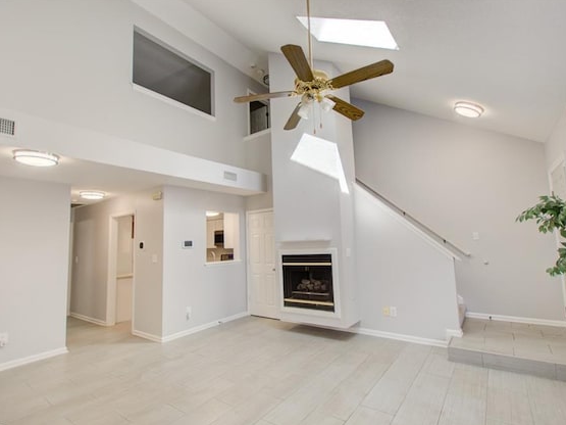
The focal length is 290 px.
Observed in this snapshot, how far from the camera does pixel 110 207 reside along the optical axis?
5641 mm

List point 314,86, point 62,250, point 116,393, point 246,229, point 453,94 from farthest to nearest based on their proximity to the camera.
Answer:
1. point 246,229
2. point 62,250
3. point 453,94
4. point 116,393
5. point 314,86

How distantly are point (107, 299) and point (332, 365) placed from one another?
14.7 ft

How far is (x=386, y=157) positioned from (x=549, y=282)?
301cm

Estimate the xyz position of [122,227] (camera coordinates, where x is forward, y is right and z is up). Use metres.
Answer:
(6.55, -3.59, -0.33)

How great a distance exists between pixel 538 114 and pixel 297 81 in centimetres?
287

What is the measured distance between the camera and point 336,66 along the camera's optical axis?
4412 millimetres

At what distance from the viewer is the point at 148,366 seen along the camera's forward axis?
3.51 meters

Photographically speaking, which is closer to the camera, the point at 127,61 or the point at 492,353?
the point at 492,353

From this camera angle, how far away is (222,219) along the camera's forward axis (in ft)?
22.4

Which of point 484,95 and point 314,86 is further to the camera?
point 484,95

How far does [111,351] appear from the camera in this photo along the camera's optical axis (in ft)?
13.3

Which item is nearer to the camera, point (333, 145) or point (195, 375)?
point (195, 375)

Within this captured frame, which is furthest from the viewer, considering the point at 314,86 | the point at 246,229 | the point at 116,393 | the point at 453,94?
the point at 246,229

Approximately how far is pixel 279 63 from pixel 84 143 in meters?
3.33

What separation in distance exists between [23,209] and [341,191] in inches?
170

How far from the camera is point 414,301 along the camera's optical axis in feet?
12.8

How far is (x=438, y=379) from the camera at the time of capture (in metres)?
2.84

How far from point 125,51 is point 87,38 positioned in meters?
0.49

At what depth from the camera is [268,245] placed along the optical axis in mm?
5671

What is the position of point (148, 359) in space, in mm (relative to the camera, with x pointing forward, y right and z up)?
(3746, -1731, -1889)

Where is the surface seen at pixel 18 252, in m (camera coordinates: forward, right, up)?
(3.83, -3.43, -0.52)

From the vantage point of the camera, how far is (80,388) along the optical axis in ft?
9.89
